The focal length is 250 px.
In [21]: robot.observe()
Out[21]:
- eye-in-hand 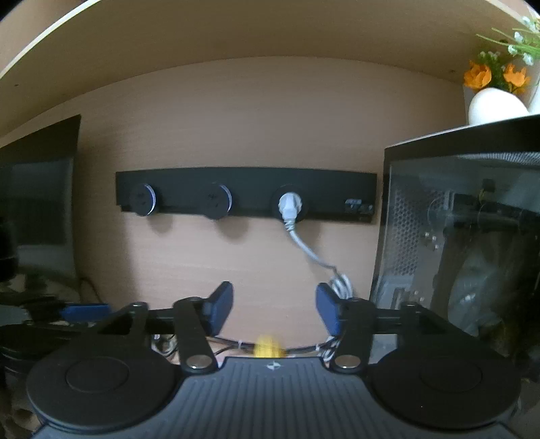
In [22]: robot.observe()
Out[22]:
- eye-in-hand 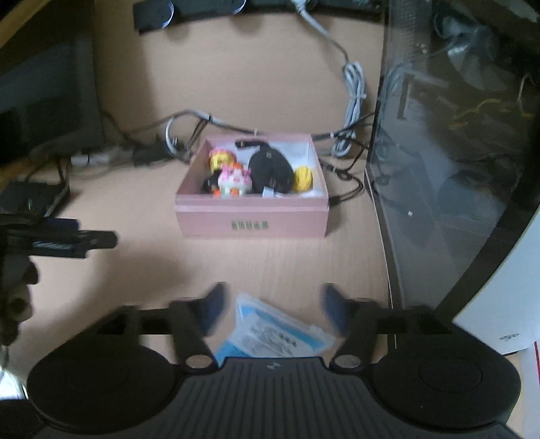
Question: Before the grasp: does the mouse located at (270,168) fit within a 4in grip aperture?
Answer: yes

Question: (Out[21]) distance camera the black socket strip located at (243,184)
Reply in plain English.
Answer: I'd estimate 15.8in.

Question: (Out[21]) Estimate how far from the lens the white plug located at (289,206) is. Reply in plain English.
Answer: Maybe 13.9in.

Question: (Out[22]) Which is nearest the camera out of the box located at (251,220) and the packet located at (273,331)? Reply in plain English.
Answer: The packet, by the look of it.

